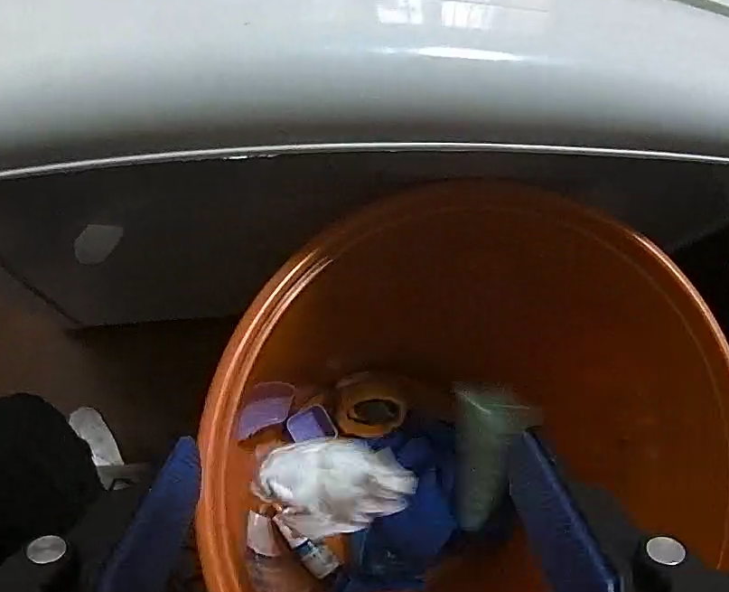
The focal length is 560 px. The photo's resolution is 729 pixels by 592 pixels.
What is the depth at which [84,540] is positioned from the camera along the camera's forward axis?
0.075 metres

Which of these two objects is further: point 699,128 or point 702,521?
point 702,521

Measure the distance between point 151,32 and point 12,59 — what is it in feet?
0.124

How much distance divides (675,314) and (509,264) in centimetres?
8.2

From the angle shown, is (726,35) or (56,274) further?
(56,274)

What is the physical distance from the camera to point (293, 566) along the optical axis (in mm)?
373

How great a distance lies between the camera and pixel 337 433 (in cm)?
40.5

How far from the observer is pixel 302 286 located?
0.193m

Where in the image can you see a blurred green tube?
[481, 456]

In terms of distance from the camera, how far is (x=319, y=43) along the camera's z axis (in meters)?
0.126

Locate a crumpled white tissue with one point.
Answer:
(327,485)

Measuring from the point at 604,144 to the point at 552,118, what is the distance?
0.022 metres

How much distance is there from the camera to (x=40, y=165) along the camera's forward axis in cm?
11.9

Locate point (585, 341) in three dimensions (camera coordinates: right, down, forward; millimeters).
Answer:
(118, 24, 279)

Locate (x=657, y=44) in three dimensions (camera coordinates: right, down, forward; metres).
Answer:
(0.100, -0.086, 0.157)

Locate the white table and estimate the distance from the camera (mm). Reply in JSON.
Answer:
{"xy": [263, 77], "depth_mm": 121}

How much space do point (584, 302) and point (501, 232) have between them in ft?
0.219

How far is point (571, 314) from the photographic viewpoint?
0.273 metres

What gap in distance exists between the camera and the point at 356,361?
0.384 m

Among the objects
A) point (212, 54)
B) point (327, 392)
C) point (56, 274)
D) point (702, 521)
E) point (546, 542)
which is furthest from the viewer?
point (327, 392)

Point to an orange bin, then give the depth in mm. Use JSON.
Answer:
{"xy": [625, 349], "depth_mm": 258}
